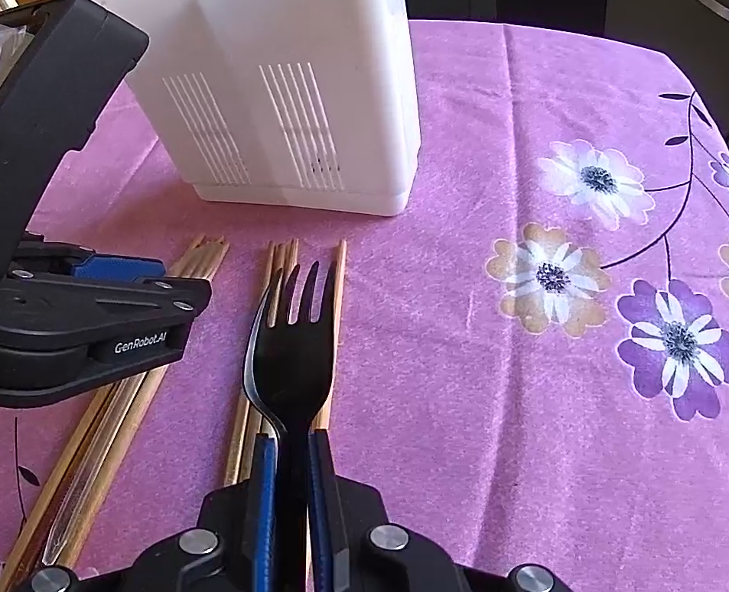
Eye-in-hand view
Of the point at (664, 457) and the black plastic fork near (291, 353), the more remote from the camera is the point at (664, 457).
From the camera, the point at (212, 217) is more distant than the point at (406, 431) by 0.087 meters.
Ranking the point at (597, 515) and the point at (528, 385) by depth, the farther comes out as the point at (528, 385).
